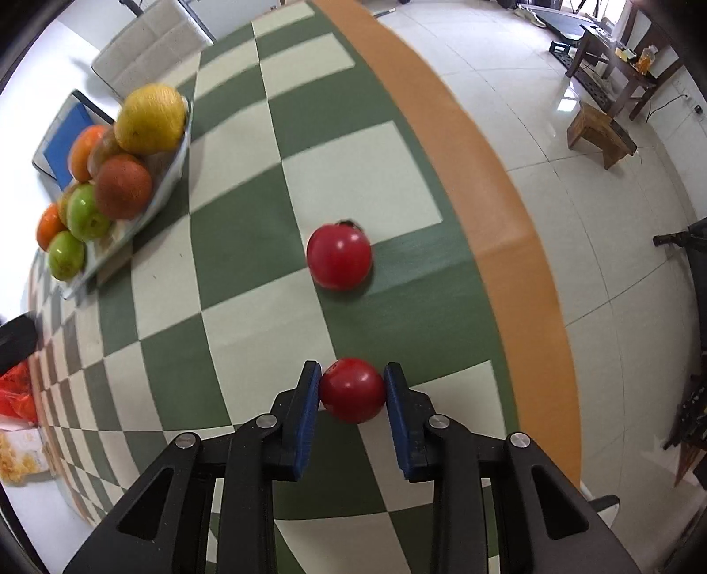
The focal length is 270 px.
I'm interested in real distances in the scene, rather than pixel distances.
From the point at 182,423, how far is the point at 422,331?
17.8 centimetres

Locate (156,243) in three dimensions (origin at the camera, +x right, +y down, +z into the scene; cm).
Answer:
(-15.7, -4.6, 17.6)

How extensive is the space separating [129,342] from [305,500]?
190mm

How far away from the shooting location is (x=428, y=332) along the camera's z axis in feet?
0.430

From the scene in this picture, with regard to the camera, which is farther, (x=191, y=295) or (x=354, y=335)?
(x=191, y=295)

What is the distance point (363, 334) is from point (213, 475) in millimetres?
97

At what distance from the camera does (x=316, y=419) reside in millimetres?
139

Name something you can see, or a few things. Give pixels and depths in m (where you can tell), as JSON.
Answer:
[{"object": "small red fruit", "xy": [352, 389], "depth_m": 0.109}, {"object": "wooden stool", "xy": [598, 132]}]

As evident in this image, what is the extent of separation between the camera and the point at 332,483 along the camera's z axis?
13.3 centimetres

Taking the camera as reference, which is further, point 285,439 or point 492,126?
point 492,126

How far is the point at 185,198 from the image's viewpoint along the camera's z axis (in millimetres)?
173

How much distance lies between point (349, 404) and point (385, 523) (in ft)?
0.321

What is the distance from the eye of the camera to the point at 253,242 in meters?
0.155

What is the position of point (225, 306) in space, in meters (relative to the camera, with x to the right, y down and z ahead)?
(-0.078, 0.004, 0.156)

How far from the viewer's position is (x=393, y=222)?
5.49 inches

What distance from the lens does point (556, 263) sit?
2.413ft

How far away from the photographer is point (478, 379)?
0.124 m

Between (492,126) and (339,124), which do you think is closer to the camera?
(339,124)
